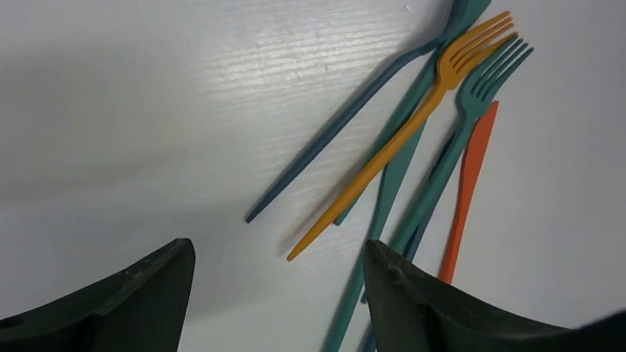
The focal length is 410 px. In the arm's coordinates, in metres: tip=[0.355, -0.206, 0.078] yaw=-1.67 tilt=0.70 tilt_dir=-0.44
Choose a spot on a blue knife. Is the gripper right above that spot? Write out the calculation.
Blue knife: at (329, 131)
Spot straight below the gripper: (244, 203)
Offset right in the image ~ 0.046 m
Offset up in the image ~ 0.038 m
Image right, in the arm's axes = (cos(yaw), sin(yaw)) = (cos(-1.67), sin(-1.67)) = (-0.099, -0.995)
Image up, in the arm's axes = (-sin(yaw), cos(yaw)) = (0.995, -0.099)
Move = offset right * image right + offset up * image up = 0.046 * (-0.099, -0.995) + 0.038 * (0.995, -0.099) = (0.033, -0.050) m
New position = tip + move = (0.355, -0.206) + (0.033, -0.050) = (0.388, -0.256) m
Distance to move = sqrt(0.033**2 + (-0.050)**2) = 0.060 m
Lined up (within 0.02 m)? 0.060 >= 0.02, so no
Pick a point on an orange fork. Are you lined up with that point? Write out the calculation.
Orange fork: at (407, 136)
Spot straight below the gripper: (244, 203)
Offset right in the image ~ 0.090 m
Offset up in the image ~ 0.034 m
Image right, in the arm's axes = (cos(yaw), sin(yaw)) = (cos(-1.67), sin(-1.67)) = (-0.099, -0.995)
Image up, in the arm's axes = (-sin(yaw), cos(yaw)) = (0.995, -0.099)
Move = offset right * image right + offset up * image up = 0.090 * (-0.099, -0.995) + 0.034 * (0.995, -0.099) = (0.025, -0.093) m
New position = tip + move = (0.355, -0.206) + (0.025, -0.093) = (0.380, -0.299) m
Distance to move = sqrt(0.025**2 + (-0.093)**2) = 0.096 m
Lined up (within 0.02 m)? 0.096 >= 0.02, so no
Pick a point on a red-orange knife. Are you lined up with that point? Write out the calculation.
Red-orange knife: at (465, 192)
Spot straight below the gripper: (244, 203)
Offset right in the image ~ 0.140 m
Offset up in the image ~ -0.002 m
Image right, in the arm's axes = (cos(yaw), sin(yaw)) = (cos(-1.67), sin(-1.67)) = (-0.099, -0.995)
Image up, in the arm's axes = (-sin(yaw), cos(yaw)) = (0.995, -0.099)
Move = offset right * image right + offset up * image up = 0.140 * (-0.099, -0.995) + (-0.002) * (0.995, -0.099) = (-0.016, -0.139) m
New position = tip + move = (0.355, -0.206) + (-0.016, -0.139) = (0.339, -0.345) m
Distance to move = sqrt((-0.016)**2 + (-0.139)**2) = 0.140 m
Lined up (within 0.02 m)? 0.140 >= 0.02, so no
